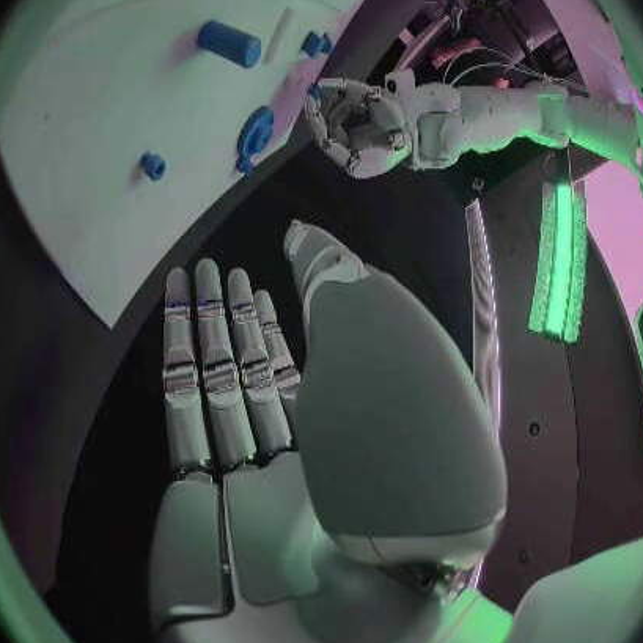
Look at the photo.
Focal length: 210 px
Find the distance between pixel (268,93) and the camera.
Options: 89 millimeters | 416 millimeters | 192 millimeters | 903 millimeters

192 millimeters

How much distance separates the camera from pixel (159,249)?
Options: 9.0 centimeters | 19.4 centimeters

19.4 centimeters

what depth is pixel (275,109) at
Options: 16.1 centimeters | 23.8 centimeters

23.8 centimeters

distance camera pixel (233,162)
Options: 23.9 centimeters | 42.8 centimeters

23.9 centimeters

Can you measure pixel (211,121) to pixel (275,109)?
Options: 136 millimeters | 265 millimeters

136 millimeters

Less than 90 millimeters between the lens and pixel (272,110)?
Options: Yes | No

No

